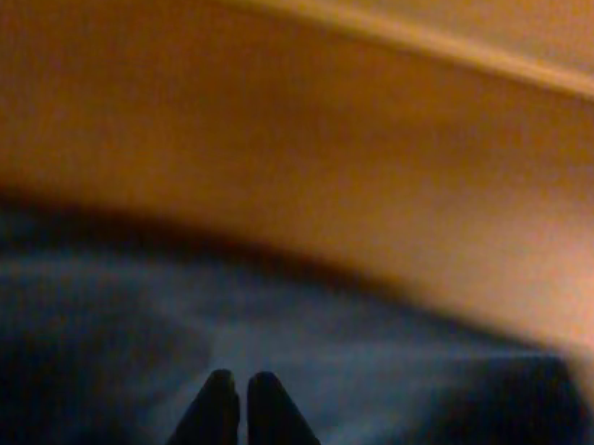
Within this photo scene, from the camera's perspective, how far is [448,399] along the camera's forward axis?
0.564 feet

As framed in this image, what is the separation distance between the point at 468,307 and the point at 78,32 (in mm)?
160

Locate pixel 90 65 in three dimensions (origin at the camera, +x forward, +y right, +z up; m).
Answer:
(0.146, -0.067, 0.051)

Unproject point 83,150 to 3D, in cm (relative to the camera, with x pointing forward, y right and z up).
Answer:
(14.9, -7.1, 2.4)

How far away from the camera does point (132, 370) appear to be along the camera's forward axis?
0.16m

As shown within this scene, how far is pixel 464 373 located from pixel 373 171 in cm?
7.8

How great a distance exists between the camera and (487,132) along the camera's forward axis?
164 mm

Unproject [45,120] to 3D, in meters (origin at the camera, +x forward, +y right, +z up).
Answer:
(0.146, -0.083, 0.034)

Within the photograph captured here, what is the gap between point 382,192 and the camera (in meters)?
0.16

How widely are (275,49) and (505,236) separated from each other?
10.0 cm

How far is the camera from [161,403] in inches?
6.33

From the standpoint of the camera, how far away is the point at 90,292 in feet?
0.51

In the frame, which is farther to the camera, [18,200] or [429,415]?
[429,415]

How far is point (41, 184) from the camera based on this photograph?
149 millimetres

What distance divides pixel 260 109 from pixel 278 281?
58mm

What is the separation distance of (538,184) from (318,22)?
0.09 meters

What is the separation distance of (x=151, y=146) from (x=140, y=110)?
0.01m

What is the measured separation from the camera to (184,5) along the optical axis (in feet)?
0.48

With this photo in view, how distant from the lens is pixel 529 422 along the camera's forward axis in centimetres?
17.5
